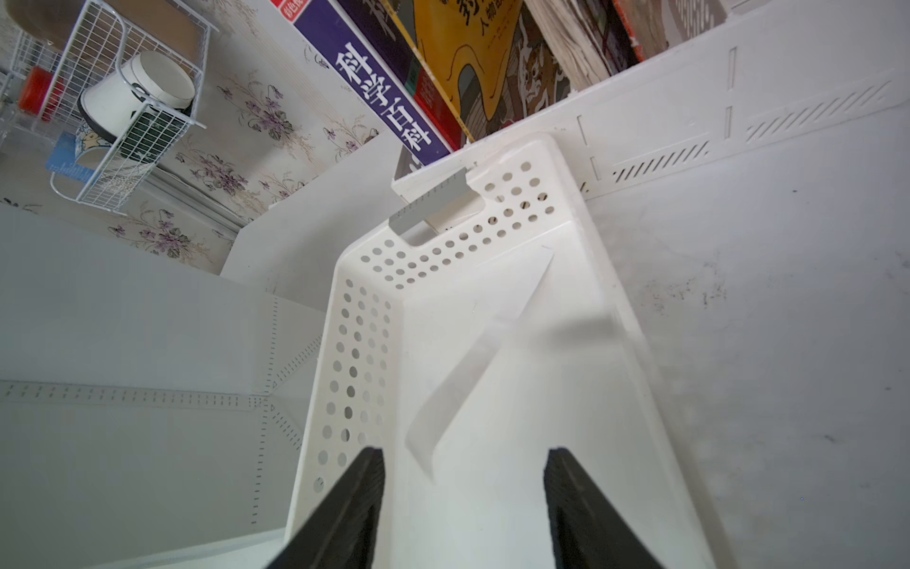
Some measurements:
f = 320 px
Operator: How much do the fingers need to go left or right to get in line with the white perforated basket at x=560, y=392?
Robot: Right 0.07 meters
Operator: How far from the camera would you say the white perforated basket is?
Robot: 0.21 meters
